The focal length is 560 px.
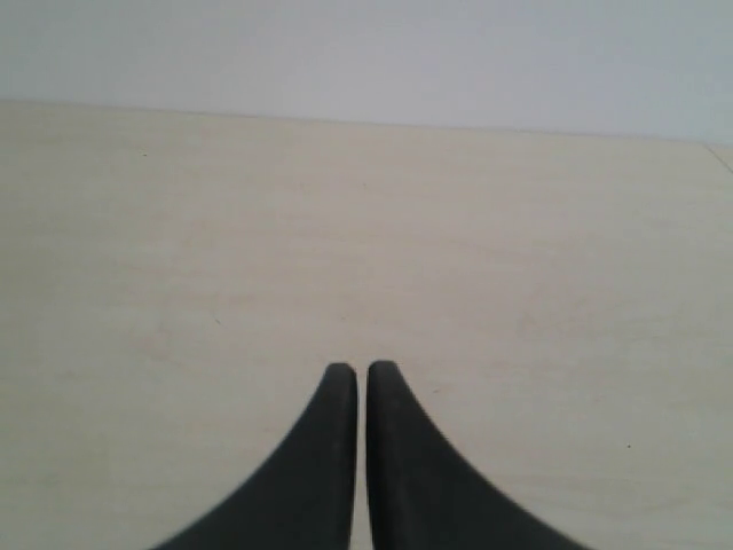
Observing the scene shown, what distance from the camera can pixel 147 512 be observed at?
0.273 metres

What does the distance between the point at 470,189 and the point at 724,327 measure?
0.240 metres

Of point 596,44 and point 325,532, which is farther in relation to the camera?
point 596,44

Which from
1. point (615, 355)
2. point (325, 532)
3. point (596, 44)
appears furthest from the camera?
point (596, 44)

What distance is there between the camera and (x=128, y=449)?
0.301m

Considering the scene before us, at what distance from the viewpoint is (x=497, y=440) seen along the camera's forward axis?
0.315 metres

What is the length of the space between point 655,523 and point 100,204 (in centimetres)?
46.5

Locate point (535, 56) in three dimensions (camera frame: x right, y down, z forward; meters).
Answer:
(0.186, -0.212, 0.620)

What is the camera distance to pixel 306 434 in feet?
0.283

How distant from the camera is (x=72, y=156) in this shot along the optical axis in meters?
0.567

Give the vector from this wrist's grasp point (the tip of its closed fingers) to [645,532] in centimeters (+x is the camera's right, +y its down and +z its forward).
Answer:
(13.7, 10.5, 15.6)

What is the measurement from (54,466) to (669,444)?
1.082ft

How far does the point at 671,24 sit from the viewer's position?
59.4cm

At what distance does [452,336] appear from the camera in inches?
15.01

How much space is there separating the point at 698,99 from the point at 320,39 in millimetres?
429

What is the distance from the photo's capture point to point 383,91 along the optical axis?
65.1cm

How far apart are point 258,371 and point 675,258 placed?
350 mm

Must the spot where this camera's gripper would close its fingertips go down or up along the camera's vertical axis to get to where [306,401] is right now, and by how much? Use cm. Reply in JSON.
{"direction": "down", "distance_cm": 5.6}

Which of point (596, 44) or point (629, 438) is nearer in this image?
point (629, 438)

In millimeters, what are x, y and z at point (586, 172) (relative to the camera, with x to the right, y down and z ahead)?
(232, -82, 593)

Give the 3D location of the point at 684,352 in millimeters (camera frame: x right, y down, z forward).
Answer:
(212, 67, 379)

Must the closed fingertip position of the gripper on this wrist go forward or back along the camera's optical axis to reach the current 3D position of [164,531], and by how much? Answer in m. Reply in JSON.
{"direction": "forward", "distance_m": 0.146}

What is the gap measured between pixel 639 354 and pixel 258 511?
36.8 centimetres

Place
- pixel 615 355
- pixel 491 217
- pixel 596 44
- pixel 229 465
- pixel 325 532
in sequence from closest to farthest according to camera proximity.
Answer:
pixel 325 532, pixel 229 465, pixel 615 355, pixel 491 217, pixel 596 44

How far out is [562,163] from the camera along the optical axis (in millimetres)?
609

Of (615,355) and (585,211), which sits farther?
(585,211)

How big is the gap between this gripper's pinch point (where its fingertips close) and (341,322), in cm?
26.8
